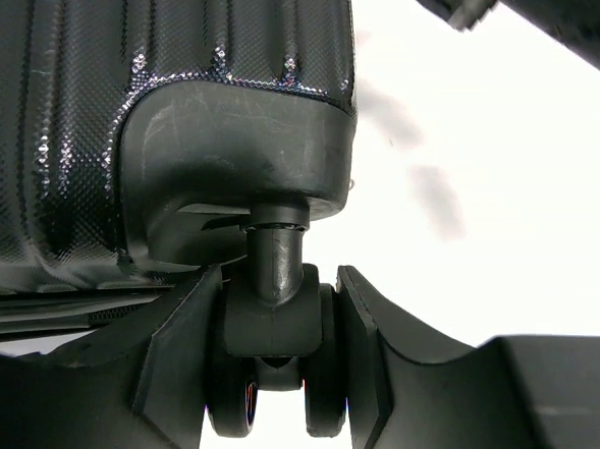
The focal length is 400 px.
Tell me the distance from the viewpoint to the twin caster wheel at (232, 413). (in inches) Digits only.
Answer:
4.5
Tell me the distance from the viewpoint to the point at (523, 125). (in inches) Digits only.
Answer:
17.6
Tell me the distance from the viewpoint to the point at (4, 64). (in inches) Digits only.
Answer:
4.0
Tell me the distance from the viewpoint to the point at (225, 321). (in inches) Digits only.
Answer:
4.5
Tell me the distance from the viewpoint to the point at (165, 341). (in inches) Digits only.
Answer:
3.3
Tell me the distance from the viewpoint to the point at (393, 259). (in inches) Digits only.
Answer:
14.1
